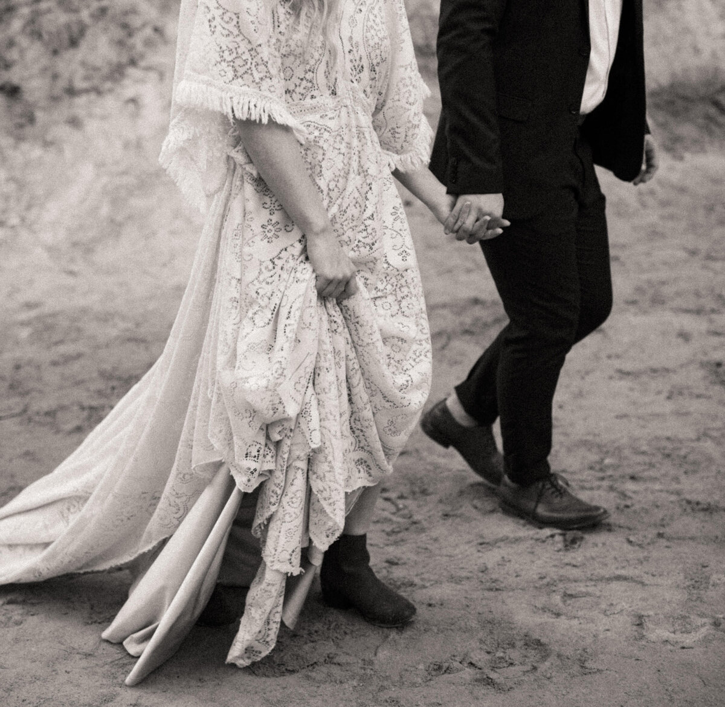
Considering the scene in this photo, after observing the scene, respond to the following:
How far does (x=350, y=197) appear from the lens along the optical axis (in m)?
2.43

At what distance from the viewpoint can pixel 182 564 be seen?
2455 millimetres

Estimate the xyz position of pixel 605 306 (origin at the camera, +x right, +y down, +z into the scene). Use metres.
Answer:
(0.74, -0.14, 3.20)

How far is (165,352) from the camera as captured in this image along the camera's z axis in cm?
259

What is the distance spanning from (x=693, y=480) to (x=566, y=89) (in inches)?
57.6

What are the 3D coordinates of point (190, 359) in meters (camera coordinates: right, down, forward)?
(-0.41, 0.01, 2.52)

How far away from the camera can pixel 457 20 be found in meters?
2.72

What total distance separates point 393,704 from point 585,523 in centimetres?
111

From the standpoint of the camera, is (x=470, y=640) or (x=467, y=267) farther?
(x=467, y=267)

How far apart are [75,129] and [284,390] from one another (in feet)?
14.7

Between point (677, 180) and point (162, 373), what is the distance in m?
4.81

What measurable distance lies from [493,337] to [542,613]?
218cm

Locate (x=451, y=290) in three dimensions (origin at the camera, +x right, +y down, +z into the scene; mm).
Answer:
(453, -318, 5324)

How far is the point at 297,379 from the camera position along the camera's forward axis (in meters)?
2.32

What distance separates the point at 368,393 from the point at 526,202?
81cm

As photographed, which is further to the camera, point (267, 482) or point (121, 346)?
point (121, 346)

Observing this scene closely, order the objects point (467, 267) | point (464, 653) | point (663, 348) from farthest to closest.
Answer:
point (467, 267)
point (663, 348)
point (464, 653)

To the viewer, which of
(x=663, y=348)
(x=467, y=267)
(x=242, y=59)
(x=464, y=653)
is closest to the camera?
(x=242, y=59)

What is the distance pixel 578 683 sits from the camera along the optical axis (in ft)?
8.08

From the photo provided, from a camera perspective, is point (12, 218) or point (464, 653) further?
point (12, 218)

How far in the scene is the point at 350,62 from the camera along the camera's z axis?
2.36 m

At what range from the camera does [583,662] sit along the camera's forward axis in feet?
8.38

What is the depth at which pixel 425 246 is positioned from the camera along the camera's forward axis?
19.1ft
